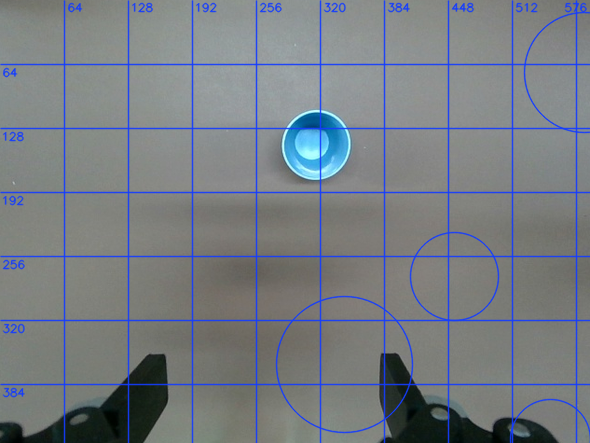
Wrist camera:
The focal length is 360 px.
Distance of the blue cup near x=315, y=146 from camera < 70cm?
Yes

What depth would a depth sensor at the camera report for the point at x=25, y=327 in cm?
I'd estimate 56.1cm.

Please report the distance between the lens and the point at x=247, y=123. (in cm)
49.8cm, roughly.

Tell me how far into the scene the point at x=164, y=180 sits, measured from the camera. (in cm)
Maybe 51.3cm.

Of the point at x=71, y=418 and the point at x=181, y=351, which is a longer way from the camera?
That would be the point at x=181, y=351.

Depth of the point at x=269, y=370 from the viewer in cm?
Looks like 59.1cm.

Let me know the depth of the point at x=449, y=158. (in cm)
Around 51.8cm.

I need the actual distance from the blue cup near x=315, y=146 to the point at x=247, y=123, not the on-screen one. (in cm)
Around 9.9cm.

